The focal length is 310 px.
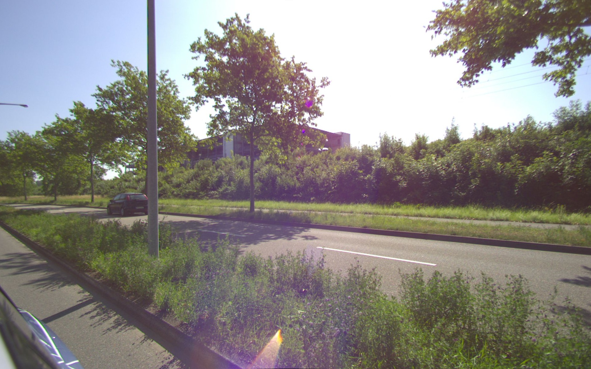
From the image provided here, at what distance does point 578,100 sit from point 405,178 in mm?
12190

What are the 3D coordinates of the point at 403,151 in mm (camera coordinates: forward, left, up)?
(29405, -10775, 3017)

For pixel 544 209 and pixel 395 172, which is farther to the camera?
pixel 395 172

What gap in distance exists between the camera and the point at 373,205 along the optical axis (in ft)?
75.7

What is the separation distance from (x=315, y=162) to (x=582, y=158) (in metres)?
21.4

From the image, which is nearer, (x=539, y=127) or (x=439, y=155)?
(x=539, y=127)

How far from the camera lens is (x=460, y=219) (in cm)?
1419

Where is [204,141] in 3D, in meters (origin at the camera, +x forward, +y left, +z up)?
(20.05, 5.65, 2.66)

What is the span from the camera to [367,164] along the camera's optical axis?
28.0m

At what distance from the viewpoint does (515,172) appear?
18.9m

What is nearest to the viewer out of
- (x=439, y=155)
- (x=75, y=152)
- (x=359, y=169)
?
(x=439, y=155)

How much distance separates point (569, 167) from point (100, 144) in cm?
3226

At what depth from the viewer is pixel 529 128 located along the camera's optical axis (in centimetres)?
2003

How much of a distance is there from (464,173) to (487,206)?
12.3ft

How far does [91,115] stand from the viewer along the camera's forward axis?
988 inches

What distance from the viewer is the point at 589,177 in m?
17.5

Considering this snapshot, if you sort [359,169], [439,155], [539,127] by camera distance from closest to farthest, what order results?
1. [539,127]
2. [439,155]
3. [359,169]

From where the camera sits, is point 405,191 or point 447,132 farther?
point 447,132

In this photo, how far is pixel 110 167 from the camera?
3759 cm

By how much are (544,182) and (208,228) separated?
58.4ft

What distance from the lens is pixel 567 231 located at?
29.7ft

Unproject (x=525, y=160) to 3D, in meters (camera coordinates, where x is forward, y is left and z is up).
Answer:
(19.41, -14.81, 1.44)

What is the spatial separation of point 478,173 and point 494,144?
3.66 m
